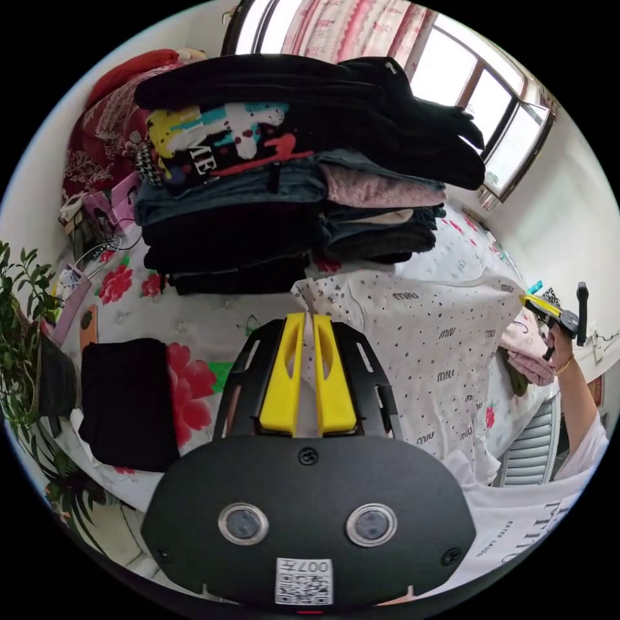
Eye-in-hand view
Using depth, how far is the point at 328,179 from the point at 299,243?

15.3 cm

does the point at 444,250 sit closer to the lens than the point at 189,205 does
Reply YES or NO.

NO

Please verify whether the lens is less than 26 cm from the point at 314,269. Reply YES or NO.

NO

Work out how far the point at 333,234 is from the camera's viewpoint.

45.8 cm

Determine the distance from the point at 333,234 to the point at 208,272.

33.4 cm

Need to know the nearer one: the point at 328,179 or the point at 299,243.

the point at 328,179

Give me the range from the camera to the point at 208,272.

38.3 cm

